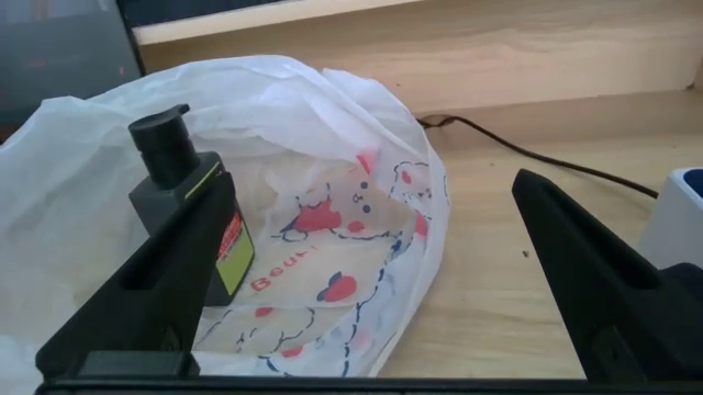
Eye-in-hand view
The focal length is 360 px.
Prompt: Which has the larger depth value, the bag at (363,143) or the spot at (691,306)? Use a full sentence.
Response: Measured from the camera, the farther of the bag at (363,143) and the spot at (691,306) is the bag at (363,143).

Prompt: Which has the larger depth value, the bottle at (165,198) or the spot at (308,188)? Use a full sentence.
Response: Measured from the camera, the farther of the bottle at (165,198) and the spot at (308,188) is the spot at (308,188).

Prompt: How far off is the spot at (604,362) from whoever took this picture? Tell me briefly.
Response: The spot at (604,362) sits 7.8 centimetres from the camera.

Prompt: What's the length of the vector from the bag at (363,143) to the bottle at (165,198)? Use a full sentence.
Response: The distance separating the bag at (363,143) and the bottle at (165,198) is roughly 16.1 centimetres.

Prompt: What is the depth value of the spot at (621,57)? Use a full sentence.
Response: The spot at (621,57) appears at a camera distance of 45.1 centimetres.

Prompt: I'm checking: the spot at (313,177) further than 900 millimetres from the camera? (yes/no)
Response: No

